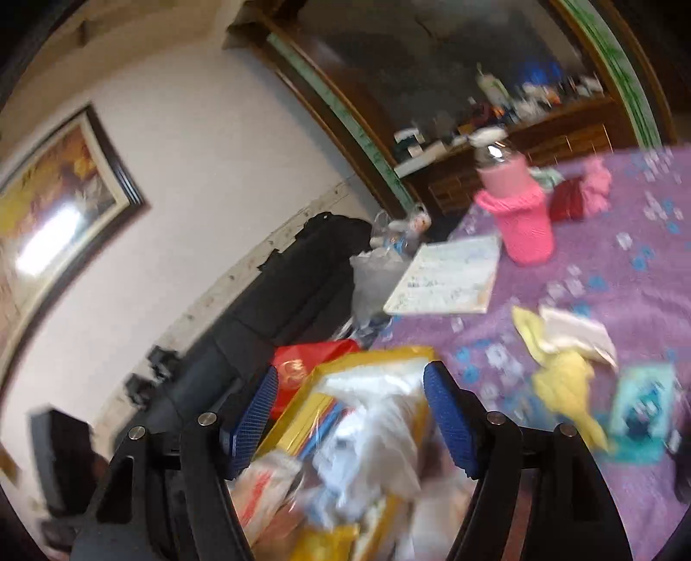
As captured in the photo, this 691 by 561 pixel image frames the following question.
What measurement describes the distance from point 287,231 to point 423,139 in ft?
3.002

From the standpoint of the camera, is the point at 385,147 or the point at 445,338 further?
the point at 385,147

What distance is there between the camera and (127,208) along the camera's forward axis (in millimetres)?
1043

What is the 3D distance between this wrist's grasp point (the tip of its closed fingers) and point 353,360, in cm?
22.5

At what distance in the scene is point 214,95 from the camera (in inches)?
51.00

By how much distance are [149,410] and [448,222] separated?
161.1 cm

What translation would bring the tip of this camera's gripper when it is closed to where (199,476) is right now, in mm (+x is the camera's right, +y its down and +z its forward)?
(-39, 10, -80)

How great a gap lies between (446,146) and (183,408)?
169.6 centimetres

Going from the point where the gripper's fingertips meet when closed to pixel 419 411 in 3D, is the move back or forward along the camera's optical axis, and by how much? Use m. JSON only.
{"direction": "forward", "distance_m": 0.090}

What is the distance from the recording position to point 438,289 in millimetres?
427

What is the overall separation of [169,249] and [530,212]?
1.483m

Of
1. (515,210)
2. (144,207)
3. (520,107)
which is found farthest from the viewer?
(144,207)

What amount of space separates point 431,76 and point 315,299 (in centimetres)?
128.9

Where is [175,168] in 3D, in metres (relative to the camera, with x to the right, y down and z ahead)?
(-0.998, -0.740, 1.183)

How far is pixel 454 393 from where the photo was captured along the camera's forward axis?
87 millimetres

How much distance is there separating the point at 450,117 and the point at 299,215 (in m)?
1.030

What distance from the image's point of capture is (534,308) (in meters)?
0.275

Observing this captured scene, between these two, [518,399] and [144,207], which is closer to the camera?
[518,399]

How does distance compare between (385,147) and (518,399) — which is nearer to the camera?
(518,399)

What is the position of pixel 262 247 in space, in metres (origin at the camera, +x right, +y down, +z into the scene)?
(-0.474, -0.270, 1.413)

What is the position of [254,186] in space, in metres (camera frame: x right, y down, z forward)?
(-0.555, -0.647, 1.420)

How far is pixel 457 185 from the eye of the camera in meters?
1.162

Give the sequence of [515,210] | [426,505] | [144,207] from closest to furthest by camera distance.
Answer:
[426,505] → [515,210] → [144,207]

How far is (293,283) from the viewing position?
1.247 meters

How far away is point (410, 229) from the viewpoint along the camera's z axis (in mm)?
1170

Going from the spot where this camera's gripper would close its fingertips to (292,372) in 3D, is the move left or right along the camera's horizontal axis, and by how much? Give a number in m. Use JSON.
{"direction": "left", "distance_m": 0.218}

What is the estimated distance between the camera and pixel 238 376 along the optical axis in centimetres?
102.9
